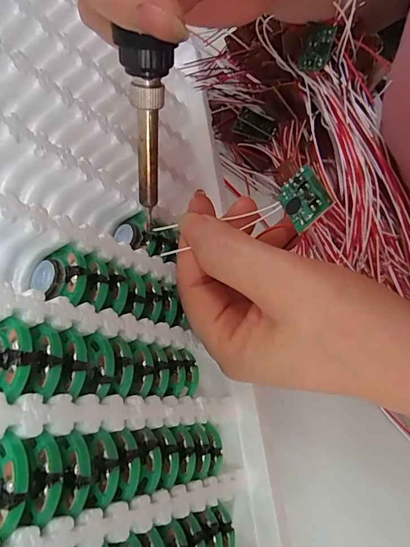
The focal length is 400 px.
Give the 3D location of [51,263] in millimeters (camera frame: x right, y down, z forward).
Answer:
(-57, -4, 146)

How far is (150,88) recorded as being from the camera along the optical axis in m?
0.145

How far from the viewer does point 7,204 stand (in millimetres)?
128

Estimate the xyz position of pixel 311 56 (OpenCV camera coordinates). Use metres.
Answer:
(0.069, -0.141, 0.256)

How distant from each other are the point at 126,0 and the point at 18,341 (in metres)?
0.104

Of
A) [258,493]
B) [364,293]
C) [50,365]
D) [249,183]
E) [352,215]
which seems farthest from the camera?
[249,183]

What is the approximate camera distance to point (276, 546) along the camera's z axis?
17.6 centimetres

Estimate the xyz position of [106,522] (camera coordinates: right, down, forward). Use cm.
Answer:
(-3.0, 7.6, 12.0)

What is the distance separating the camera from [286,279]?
0.149 metres

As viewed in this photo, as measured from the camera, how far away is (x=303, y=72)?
10.17 inches

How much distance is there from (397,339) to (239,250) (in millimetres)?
66

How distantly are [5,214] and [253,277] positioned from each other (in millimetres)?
89

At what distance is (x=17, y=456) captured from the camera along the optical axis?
0.105 meters

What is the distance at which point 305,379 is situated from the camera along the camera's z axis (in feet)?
0.523

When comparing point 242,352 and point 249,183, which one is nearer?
point 242,352

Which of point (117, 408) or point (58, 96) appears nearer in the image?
point (117, 408)

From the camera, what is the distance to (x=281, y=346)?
0.516ft

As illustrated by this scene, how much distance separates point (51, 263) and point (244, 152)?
180 mm

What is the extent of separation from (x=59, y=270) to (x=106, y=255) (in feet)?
0.076

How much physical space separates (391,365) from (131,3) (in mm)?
147

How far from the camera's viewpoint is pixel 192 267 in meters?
0.184

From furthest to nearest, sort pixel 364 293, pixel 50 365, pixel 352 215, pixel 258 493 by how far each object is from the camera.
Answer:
pixel 352 215 > pixel 258 493 > pixel 364 293 > pixel 50 365

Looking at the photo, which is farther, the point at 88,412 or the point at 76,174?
the point at 76,174
